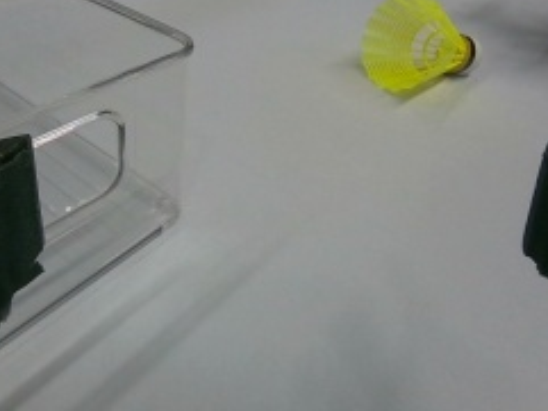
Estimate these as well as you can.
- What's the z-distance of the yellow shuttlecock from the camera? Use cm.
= 32.5
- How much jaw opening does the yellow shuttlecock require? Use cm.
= 6.2
